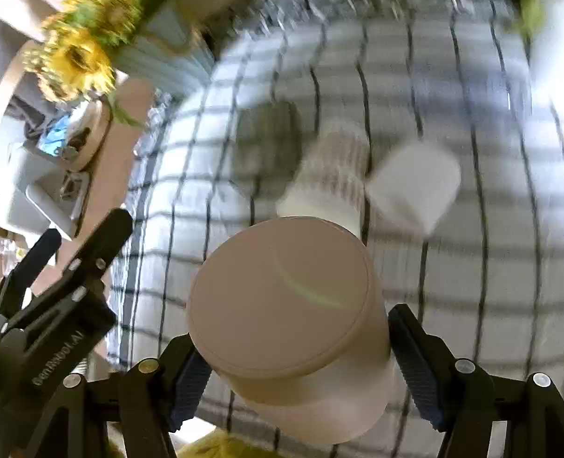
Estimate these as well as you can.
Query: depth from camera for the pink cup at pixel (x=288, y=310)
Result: Approx. 3.0 in
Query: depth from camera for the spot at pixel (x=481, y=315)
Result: Approx. 7.7 in
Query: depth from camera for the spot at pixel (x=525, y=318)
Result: Approx. 6.9 in
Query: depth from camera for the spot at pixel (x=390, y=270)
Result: Approx. 9.3 in
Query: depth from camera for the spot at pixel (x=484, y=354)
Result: Approx. 7.3 in
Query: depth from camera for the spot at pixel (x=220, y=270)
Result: Approx. 3.6 in
